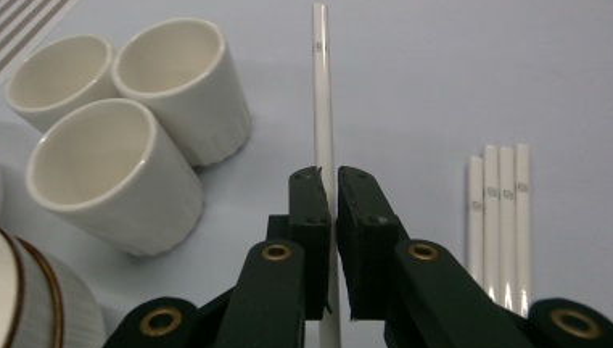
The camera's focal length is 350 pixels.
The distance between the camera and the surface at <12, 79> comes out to 19.3 cm.
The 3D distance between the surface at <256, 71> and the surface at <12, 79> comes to 15.2 cm.
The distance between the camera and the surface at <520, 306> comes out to 16.1 cm.
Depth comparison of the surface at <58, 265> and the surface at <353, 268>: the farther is the surface at <58, 265>.
